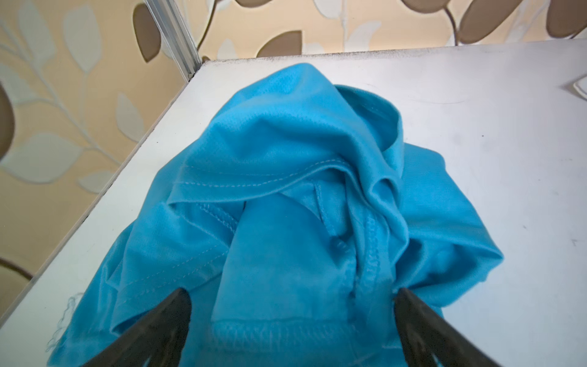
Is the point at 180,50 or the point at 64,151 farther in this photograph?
the point at 180,50

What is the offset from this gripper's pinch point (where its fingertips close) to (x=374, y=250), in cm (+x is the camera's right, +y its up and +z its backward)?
(4.3, 1.8, -1.2)

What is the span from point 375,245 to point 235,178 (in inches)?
3.15

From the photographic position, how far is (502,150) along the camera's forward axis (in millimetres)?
207

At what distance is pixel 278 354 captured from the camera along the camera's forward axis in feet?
0.249

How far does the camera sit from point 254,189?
103 millimetres

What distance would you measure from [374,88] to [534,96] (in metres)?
0.183

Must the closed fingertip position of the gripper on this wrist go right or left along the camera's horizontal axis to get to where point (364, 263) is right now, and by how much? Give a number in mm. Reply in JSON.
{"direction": "right", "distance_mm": 36}

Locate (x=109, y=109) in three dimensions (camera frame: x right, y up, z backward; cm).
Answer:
(-26.7, 10.0, -29.8)

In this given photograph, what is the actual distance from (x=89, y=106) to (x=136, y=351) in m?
0.340

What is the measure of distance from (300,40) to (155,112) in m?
0.294

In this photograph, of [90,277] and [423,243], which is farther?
[90,277]

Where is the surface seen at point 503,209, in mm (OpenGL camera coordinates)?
(178, -21, -173)

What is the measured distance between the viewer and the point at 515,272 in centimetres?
14.6

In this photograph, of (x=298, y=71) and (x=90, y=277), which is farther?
(x=90, y=277)

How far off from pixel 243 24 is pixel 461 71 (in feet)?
1.209

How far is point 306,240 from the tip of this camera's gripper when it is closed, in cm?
2.6

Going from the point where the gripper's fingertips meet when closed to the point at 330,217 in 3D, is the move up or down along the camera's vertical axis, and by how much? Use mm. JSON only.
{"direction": "up", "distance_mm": 31}

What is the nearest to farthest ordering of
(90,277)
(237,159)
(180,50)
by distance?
(237,159), (90,277), (180,50)

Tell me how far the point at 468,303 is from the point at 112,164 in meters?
0.433

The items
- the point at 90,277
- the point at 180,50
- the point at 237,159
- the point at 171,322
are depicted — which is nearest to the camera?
the point at 171,322

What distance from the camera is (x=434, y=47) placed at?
338mm

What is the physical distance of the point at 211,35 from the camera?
1.321ft

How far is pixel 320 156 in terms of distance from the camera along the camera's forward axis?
10.3cm

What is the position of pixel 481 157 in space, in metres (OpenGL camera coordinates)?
(0.189, 0.023, -0.204)

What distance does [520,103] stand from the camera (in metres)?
0.242

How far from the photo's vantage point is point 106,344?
0.447ft
